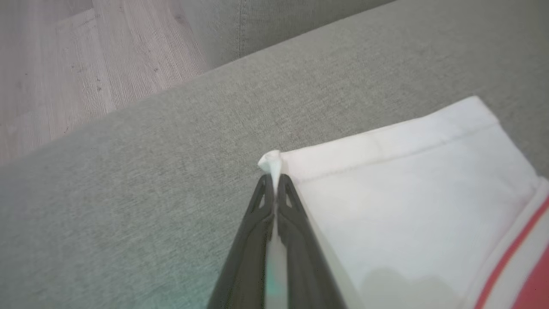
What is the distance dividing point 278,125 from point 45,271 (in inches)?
5.75

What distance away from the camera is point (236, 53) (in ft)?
0.92

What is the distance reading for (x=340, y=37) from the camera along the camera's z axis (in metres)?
0.16

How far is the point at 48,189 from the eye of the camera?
0.12 metres

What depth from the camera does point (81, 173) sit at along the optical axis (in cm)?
12.1

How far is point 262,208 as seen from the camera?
0.08 metres

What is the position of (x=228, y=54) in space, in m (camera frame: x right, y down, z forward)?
(-0.062, -0.148, 0.284)

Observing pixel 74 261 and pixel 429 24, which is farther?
pixel 429 24

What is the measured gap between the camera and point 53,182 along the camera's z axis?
120 mm

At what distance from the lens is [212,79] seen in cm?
14.6

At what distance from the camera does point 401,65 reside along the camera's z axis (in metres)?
0.14

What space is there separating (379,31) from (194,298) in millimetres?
211

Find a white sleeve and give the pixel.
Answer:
[407,193]

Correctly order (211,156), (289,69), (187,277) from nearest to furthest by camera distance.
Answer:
1. (187,277)
2. (211,156)
3. (289,69)

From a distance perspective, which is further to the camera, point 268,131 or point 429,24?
point 429,24

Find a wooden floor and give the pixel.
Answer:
(64, 64)

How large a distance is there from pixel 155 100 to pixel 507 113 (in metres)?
0.23

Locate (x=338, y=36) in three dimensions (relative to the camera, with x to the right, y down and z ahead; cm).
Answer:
(4.9, -9.7, 15.9)

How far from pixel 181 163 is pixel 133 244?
0.05 metres
